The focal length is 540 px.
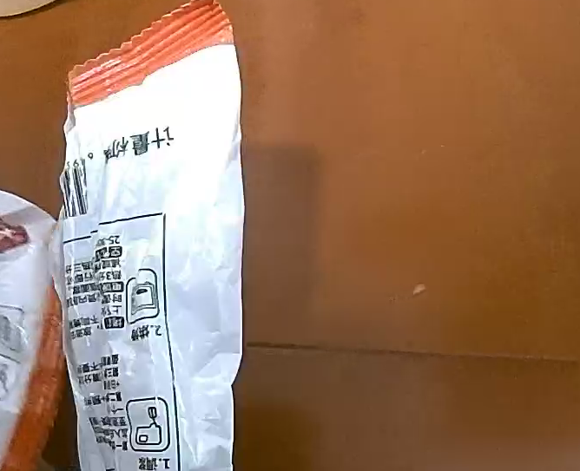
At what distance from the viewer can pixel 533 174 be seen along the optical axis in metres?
0.189

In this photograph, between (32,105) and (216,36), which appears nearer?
(216,36)

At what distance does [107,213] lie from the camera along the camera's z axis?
0.091m

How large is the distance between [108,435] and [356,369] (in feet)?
0.288

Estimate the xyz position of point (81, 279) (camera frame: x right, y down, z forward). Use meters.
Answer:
(-0.037, 0.007, 0.090)

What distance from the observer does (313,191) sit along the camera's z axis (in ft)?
0.576

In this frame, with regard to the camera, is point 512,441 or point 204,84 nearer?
point 204,84

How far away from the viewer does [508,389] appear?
0.159 meters

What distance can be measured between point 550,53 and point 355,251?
0.468 ft

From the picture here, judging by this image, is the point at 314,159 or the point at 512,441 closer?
the point at 512,441

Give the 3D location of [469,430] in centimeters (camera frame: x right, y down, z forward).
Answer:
(5.8, 5.6, 15.3)

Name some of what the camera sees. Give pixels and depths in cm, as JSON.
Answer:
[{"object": "white-and-orange wrapper", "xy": [154, 314], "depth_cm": 8.7}]

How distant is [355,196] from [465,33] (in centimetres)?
10.0

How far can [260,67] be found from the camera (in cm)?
19.2

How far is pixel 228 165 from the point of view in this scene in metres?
0.093

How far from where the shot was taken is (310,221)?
0.562ft

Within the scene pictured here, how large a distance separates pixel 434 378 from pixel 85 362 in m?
0.109

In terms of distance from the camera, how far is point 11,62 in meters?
0.187
